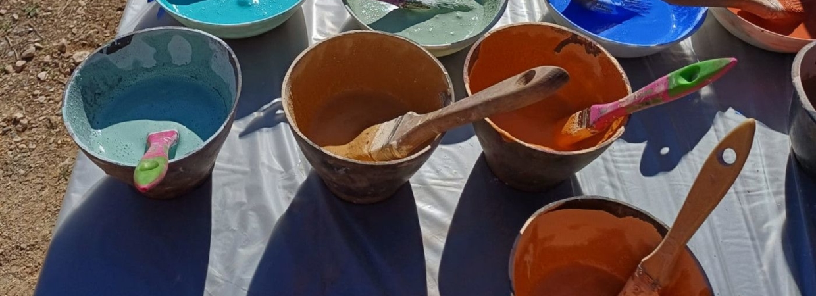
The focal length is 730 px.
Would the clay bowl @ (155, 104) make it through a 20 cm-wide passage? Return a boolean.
true
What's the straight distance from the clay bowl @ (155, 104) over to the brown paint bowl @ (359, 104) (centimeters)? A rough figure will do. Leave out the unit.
18
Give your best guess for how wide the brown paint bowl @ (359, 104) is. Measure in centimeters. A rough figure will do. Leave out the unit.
14
